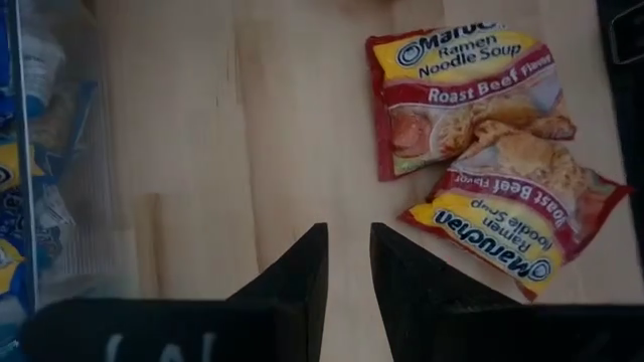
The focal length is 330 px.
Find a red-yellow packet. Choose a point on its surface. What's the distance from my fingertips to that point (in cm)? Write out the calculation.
Where the fingertips would meet: pixel (354, 241), depth ~ 11.0 cm
Red-yellow packet: pixel (519, 205), depth ~ 22.9 cm
Forward = object depth - fingertip depth = 22.9 - 11.0 = 11.9 cm
Right of the fingertips ~ 12.8 cm
Down from the fingertips ~ -0.4 cm
Total distance = sqrt(forward**2 + right**2 + down**2) = sqrt(11.9**2 + 12.8**2 + (-0.4)**2) = 17.5 cm
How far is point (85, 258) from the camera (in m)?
0.22
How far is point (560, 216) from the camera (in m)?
0.23
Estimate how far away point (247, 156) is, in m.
0.26
